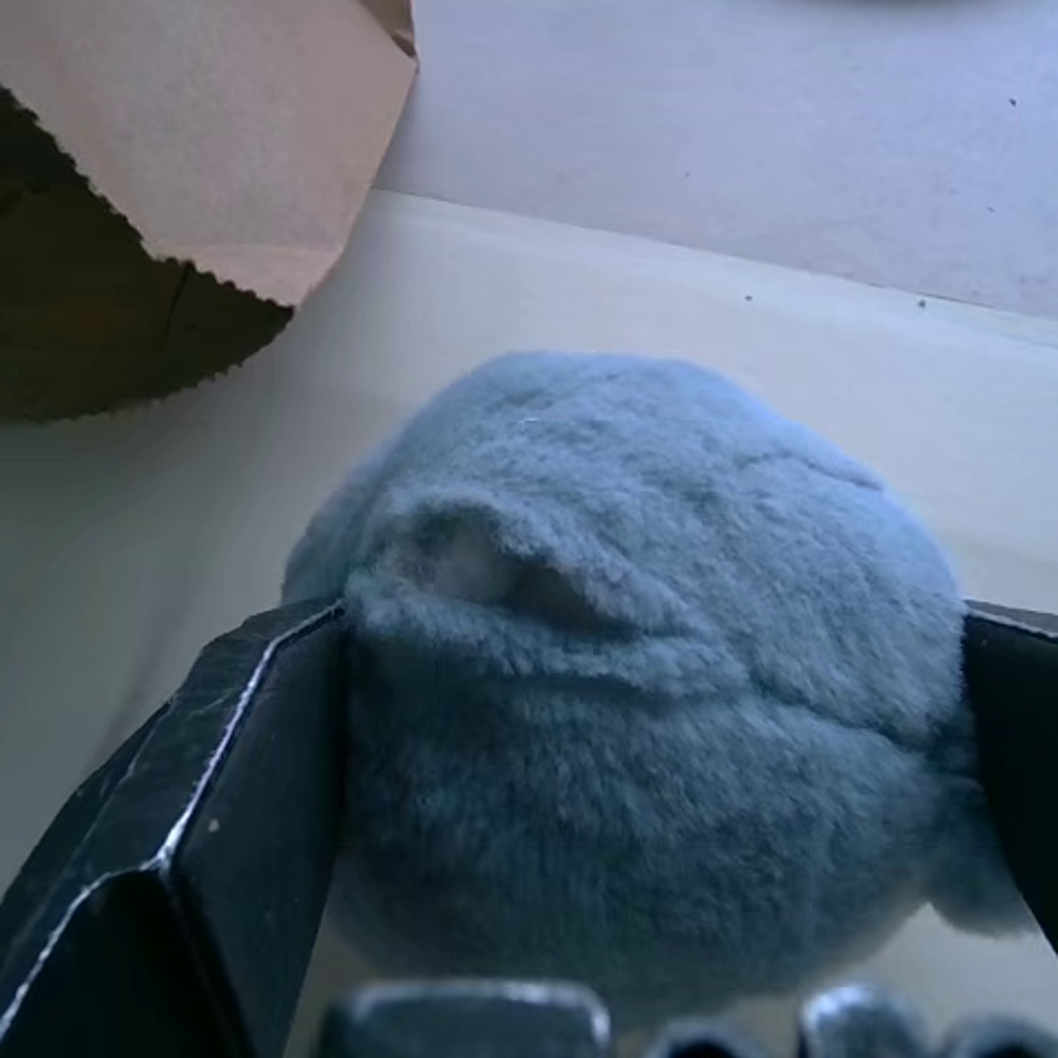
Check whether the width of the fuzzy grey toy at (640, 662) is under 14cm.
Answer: Yep
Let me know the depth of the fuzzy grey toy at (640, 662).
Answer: 7.5cm
